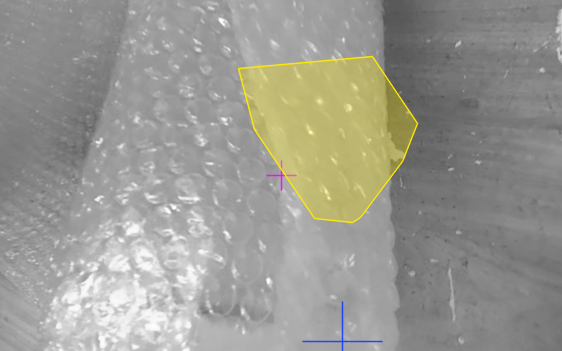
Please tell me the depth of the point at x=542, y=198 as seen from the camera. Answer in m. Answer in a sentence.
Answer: Its depth is about 0.173 meters.
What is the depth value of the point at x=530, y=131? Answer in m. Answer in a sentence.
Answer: It's roughly 0.185 meters from the lens.
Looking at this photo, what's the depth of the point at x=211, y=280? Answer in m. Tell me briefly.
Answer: 0.122 meters.
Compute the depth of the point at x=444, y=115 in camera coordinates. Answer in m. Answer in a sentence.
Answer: That's 0.215 meters.
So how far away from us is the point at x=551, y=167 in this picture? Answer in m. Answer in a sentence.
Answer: It's about 0.175 meters away.
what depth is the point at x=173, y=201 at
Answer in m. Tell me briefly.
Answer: About 0.139 meters.
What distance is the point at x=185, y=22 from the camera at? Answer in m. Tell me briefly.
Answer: Depth: 0.168 meters.
